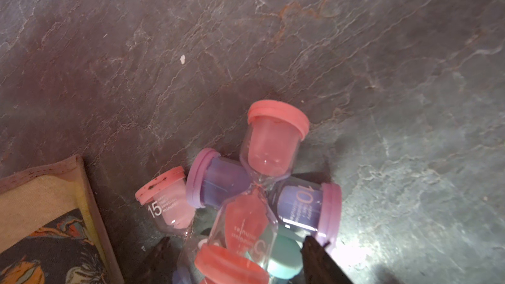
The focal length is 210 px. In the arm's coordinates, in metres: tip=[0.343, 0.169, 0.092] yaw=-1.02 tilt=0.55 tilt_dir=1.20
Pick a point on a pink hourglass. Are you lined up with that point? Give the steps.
Pink hourglass: pixel (249, 217)
Going straight down, the gripper lands at: (246, 235)
Offset right in the image: about -0.001 m
Offset up in the image: about 0.006 m
Image right, in the arm's axes = (cos(yaw), sin(yaw)) = (cos(-1.02), sin(-1.02)) = (0.523, -0.852)
Image up, in the arm's axes = (-sin(yaw), cos(yaw)) = (0.852, 0.523)
Move = offset right * image right + offset up * image up = -0.001 * (0.523, -0.852) + 0.006 * (0.852, 0.523) = (0.005, 0.004) m
Goal = tip + move = (0.343, 0.169) + (0.005, 0.004) = (0.348, 0.173) m
Distance to move = sqrt(0.005^2 + 0.004^2) = 0.006 m
Lined up (within 0.02 m)? 0.006 < 0.02, so yes
